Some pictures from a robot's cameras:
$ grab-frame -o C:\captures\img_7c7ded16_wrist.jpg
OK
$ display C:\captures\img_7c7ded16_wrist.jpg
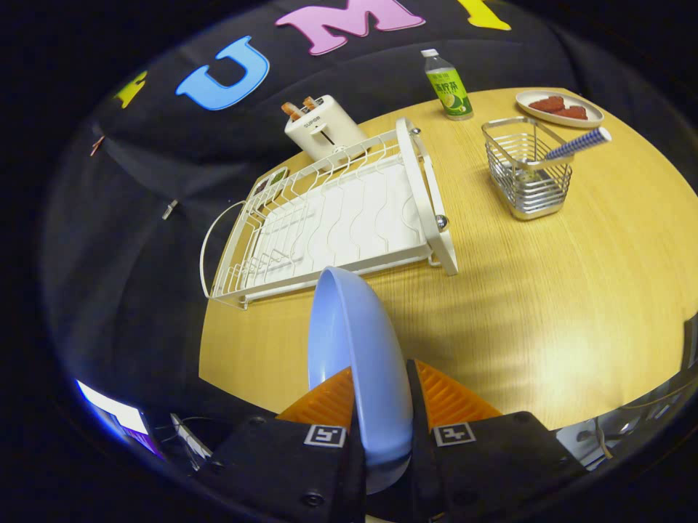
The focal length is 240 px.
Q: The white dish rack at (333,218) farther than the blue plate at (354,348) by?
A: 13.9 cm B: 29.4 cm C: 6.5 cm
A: B: 29.4 cm
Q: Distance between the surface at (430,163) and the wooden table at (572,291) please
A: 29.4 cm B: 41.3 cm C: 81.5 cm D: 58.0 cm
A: A: 29.4 cm
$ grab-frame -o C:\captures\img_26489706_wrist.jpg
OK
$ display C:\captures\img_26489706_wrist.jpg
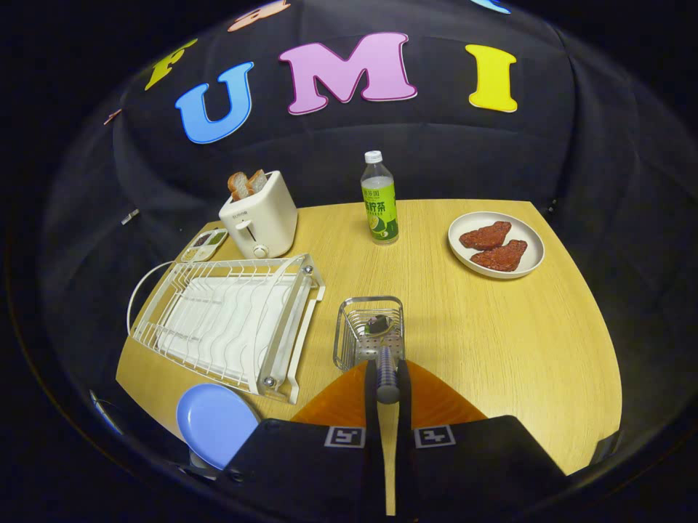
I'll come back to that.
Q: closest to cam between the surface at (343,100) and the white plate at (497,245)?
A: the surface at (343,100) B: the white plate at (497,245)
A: B: the white plate at (497,245)
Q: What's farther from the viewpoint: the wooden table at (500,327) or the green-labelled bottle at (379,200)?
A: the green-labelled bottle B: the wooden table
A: A: the green-labelled bottle
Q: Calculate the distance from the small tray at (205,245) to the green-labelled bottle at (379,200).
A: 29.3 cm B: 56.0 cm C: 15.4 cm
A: B: 56.0 cm
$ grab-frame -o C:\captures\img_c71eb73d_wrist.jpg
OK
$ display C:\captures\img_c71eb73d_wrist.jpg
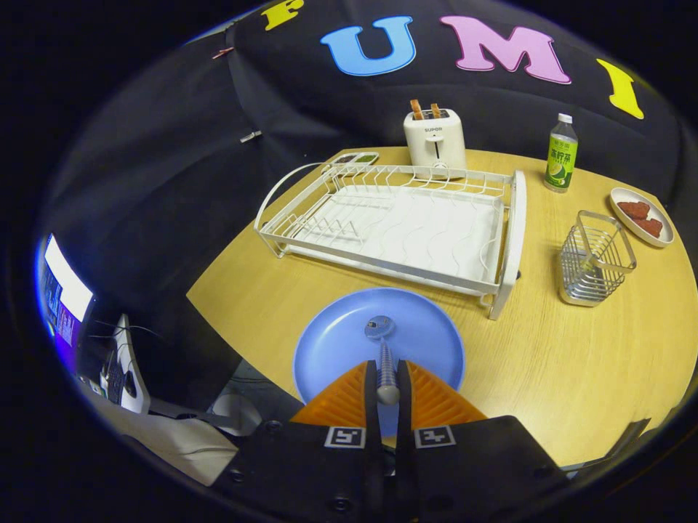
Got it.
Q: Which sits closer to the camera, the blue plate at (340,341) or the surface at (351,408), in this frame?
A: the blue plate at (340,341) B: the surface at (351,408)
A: B: the surface at (351,408)
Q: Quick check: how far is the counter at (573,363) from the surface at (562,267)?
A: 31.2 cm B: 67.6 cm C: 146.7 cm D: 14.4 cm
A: D: 14.4 cm
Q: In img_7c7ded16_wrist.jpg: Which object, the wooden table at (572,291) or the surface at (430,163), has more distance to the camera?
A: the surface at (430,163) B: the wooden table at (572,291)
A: A: the surface at (430,163)
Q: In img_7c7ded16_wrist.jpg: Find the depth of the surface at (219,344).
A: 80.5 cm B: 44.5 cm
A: B: 44.5 cm
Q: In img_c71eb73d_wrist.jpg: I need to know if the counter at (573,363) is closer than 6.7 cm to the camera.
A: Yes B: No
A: B: No
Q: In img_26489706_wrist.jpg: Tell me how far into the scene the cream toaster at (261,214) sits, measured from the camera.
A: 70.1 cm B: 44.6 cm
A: B: 44.6 cm
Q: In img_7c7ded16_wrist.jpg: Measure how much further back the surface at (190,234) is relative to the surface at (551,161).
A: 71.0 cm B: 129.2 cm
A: A: 71.0 cm
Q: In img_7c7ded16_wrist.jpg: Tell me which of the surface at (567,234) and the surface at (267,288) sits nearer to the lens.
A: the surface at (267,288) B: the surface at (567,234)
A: B: the surface at (567,234)
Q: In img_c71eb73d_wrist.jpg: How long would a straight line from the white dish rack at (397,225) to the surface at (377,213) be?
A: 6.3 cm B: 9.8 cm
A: A: 6.3 cm
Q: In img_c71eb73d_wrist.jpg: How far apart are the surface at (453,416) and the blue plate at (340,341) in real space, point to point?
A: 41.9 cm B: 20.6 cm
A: B: 20.6 cm
